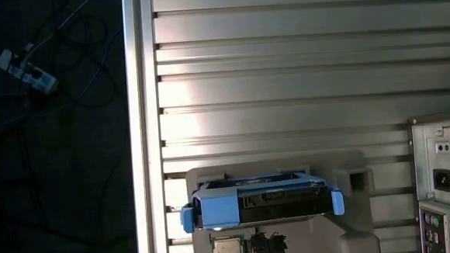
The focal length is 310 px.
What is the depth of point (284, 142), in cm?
37.8
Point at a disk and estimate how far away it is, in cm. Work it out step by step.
Pixel: (261, 203)
Edges: (181, 209), (339, 189)
Span in the image = sqrt((339 - 181)^2 + (209 - 189)^2) = 159 px
Actual span: about 11.1 cm
Distance = focal length * actual span / span in the image = 310 * 11.1 / 159 = 21.6 cm
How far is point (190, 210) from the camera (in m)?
0.209
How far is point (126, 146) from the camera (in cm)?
118.6
